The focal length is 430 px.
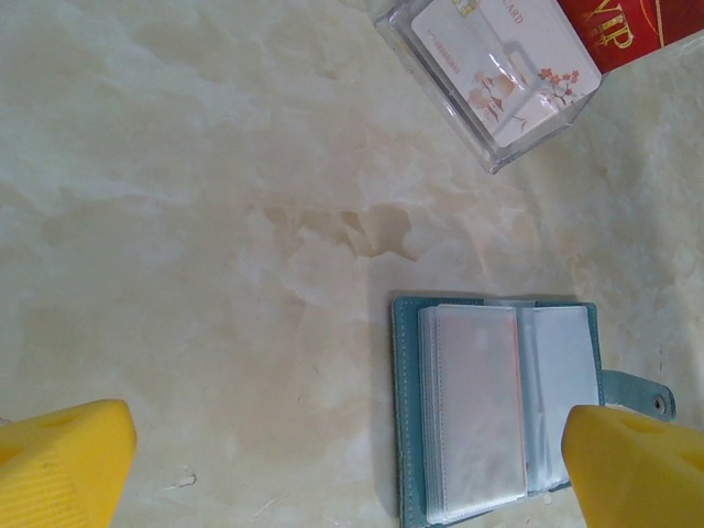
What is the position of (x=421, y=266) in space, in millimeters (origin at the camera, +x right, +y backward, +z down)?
(38, -215, 0)

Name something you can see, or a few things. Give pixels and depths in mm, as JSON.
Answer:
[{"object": "holder", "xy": [496, 83], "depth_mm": 231}]

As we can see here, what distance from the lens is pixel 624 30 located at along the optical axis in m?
0.217

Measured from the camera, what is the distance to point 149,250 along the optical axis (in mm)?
151

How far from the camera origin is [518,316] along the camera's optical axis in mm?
234

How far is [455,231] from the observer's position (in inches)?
9.09

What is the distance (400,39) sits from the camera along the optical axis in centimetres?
22.4

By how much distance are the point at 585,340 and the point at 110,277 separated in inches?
10.09

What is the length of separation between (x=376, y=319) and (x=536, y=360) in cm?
10.1

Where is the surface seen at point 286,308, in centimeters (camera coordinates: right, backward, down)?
(-2.3, -17.4, 1.6)

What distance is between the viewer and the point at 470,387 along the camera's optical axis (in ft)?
0.668

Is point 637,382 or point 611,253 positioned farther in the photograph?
point 611,253

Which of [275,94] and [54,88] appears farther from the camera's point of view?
[275,94]

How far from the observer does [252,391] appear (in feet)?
0.532

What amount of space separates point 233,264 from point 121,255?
0.127ft

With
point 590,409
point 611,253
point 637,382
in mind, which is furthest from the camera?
point 611,253

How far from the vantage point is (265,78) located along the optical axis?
7.28 inches
